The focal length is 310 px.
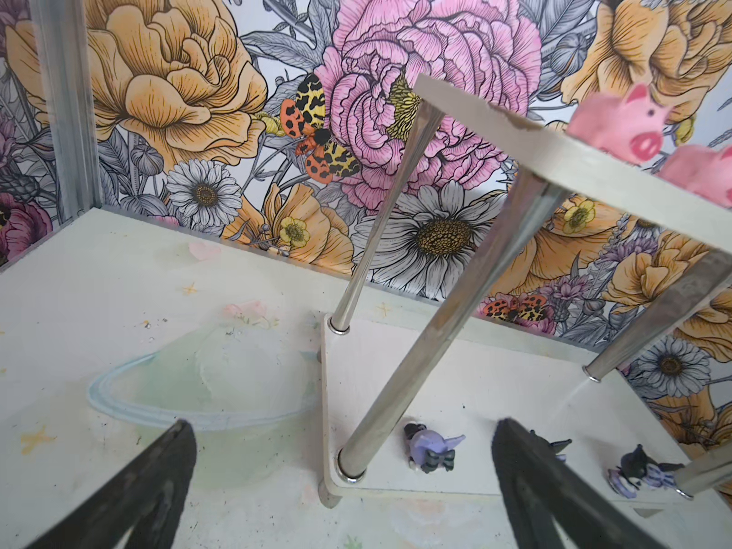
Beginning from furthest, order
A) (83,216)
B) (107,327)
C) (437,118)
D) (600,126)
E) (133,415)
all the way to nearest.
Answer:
1. (83,216)
2. (107,327)
3. (133,415)
4. (437,118)
5. (600,126)

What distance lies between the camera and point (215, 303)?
0.44 metres

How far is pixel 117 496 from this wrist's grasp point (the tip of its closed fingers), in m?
0.06

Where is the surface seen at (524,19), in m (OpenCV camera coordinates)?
(0.219, -0.332, 0.434)

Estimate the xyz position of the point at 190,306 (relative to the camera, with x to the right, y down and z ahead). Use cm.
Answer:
(-24.7, 4.2, 41.8)

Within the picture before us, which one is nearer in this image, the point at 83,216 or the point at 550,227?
the point at 83,216

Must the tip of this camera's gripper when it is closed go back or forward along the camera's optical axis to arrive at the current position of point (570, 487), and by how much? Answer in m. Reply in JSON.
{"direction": "back", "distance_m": 0.024}

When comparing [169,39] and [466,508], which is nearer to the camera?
[466,508]

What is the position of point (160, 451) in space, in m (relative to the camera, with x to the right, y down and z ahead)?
(-0.053, 0.042, 0.077)

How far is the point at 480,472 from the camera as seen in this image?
33.5 centimetres

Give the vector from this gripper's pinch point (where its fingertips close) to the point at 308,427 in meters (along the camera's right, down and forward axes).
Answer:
(-0.062, 0.119, 0.269)

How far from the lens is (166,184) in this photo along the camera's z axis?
518 mm

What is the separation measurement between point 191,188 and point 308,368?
0.36 meters

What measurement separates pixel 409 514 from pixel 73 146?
66.6 centimetres

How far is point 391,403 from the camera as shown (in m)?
0.22

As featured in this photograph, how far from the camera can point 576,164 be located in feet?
0.39

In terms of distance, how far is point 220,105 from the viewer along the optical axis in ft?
1.49

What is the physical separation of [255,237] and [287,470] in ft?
1.29

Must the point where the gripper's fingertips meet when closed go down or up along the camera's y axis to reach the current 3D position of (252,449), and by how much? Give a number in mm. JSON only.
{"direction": "down", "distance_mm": 124}

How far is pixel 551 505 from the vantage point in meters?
0.08

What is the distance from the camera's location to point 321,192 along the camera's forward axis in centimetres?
54.4

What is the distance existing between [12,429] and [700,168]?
1.826ft

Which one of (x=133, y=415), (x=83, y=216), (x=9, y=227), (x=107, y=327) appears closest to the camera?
(x=133, y=415)

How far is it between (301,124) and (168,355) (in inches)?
14.32

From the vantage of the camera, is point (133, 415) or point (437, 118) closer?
point (437, 118)

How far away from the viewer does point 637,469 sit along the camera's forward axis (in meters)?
0.36

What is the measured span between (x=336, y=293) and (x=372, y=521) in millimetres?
325
